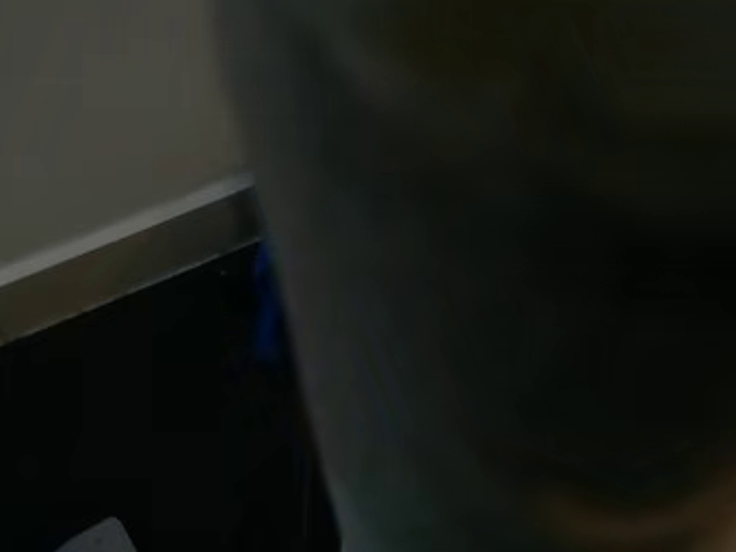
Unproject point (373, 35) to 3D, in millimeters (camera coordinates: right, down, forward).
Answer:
(0, -17, 61)

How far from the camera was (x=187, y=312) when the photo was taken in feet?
2.67

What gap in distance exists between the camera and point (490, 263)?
0.06 metres

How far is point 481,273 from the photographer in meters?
0.06

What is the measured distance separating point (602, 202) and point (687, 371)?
0.01m

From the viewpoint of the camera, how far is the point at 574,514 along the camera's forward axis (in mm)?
65

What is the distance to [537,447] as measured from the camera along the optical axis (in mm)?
63

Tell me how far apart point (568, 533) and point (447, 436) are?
0.01 metres

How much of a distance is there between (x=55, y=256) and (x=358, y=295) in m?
0.73

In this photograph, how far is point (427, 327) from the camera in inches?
2.51

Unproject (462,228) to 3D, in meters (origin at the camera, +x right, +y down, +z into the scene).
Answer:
(0.006, -0.003, 0.061)

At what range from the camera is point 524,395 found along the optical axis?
2.46 inches

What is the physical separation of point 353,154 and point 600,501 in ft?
0.10

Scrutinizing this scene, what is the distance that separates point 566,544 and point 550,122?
0.03 meters

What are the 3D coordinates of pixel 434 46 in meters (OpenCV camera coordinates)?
(0.005, -0.016, 0.060)

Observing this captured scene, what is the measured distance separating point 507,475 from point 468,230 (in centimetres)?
1.8

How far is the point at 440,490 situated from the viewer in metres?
0.07

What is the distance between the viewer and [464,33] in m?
0.06
